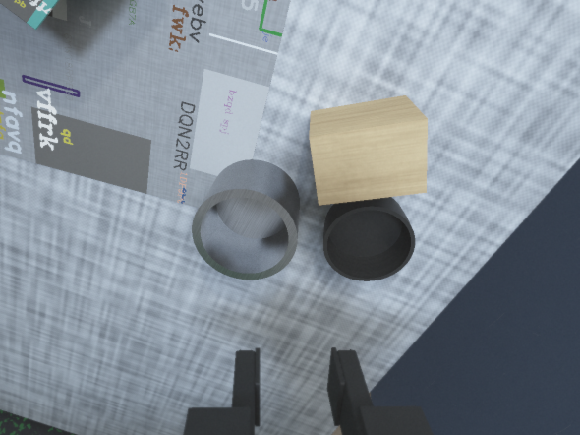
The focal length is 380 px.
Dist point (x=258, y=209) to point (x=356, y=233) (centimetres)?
about 6.7 centimeters

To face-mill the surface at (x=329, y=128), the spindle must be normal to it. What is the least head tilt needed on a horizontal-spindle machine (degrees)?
about 0 deg

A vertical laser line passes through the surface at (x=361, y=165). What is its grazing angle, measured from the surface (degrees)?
about 90 deg

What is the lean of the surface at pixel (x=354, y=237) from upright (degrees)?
about 90 deg

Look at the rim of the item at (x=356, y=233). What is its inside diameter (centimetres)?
about 4.9 centimeters

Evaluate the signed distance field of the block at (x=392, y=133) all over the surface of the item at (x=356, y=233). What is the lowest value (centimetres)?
about 1.6 centimeters

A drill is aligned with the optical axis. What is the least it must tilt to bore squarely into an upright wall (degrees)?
about 61 deg

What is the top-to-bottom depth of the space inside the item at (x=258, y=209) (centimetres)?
about 3.8 centimeters

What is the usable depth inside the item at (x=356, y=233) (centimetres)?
about 2.2 centimeters

